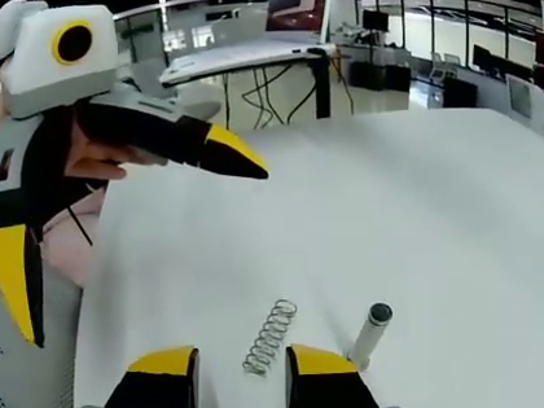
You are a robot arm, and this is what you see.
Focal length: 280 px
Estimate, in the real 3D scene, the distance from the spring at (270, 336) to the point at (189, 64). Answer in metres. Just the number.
0.412
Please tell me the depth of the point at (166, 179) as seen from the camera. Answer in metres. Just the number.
0.362
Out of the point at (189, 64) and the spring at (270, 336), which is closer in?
spring at (270, 336)
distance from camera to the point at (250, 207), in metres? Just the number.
0.289
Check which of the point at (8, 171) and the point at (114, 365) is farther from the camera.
point at (114, 365)
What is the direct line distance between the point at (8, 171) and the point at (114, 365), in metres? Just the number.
0.142
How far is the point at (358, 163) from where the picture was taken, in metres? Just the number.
0.364
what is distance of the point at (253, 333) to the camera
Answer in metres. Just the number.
0.167
